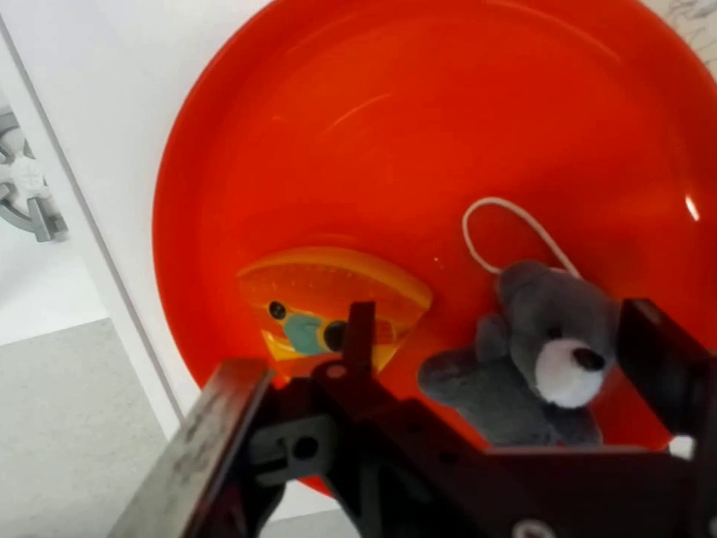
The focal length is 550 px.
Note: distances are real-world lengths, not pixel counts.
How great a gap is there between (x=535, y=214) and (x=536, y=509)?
11.8cm

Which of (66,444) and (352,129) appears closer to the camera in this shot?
(352,129)

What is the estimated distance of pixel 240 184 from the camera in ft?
0.62

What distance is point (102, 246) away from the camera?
8.27 inches

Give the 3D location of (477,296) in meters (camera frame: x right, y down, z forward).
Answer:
(0.040, 0.009, 0.183)

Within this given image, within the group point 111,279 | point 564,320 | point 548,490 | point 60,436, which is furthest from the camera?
point 60,436

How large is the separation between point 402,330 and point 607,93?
3.73 inches

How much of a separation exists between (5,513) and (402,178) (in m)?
1.72

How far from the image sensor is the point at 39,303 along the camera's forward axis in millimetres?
700

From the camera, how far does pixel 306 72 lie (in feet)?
0.57

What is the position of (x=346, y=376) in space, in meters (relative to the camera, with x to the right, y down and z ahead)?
(-0.002, 0.023, 0.118)

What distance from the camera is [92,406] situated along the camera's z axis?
4.356 feet

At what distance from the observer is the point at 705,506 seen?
6.9cm

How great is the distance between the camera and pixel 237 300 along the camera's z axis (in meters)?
0.20

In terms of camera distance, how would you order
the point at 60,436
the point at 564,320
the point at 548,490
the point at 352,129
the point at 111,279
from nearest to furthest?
the point at 548,490
the point at 564,320
the point at 352,129
the point at 111,279
the point at 60,436

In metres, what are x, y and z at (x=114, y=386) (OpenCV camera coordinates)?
(-0.553, 0.269, 1.300)

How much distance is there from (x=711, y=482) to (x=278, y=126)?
0.15 meters

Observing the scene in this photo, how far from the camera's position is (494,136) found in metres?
0.17

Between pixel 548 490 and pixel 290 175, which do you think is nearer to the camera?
pixel 548 490

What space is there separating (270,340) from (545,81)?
120mm

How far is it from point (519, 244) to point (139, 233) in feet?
0.45

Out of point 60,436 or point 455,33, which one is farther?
point 60,436

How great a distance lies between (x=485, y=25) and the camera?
0.520 ft
